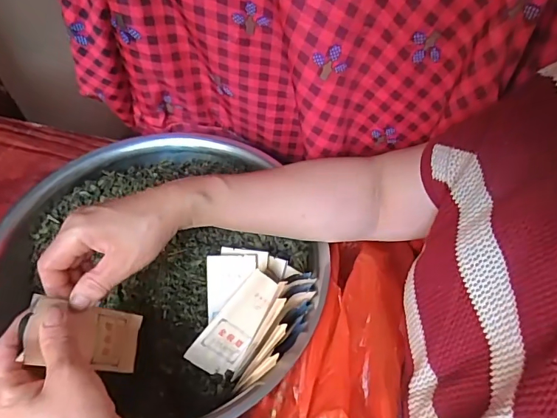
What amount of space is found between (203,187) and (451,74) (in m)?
0.246

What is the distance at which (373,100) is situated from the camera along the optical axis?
440mm

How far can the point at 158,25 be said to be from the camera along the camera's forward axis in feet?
1.497

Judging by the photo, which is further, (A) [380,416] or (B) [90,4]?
(B) [90,4]

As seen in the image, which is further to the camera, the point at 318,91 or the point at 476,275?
the point at 318,91

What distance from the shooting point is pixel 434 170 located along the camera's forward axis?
0.364 metres

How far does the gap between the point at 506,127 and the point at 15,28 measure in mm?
1301

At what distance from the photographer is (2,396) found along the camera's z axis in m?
0.307

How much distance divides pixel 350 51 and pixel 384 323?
0.247 metres

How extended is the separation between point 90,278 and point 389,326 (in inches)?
10.30

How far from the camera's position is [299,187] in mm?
412

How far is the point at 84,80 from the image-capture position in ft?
1.793

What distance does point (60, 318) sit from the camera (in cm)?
34.6

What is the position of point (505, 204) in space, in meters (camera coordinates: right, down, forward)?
(0.153, -0.003, 0.288)

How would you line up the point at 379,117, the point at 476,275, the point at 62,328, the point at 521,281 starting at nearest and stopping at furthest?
the point at 521,281 → the point at 476,275 → the point at 62,328 → the point at 379,117

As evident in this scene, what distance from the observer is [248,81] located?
48.7cm

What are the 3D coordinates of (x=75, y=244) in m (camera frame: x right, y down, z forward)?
(-0.159, 0.028, 0.354)

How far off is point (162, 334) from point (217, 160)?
21.0 centimetres

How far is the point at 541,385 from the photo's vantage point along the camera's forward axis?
23.4cm

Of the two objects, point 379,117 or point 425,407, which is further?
point 379,117

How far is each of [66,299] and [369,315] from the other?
258 mm

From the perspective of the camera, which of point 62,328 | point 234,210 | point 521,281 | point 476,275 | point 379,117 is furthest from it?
point 379,117

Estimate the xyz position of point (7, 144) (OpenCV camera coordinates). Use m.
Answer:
(-0.396, -0.095, 0.664)
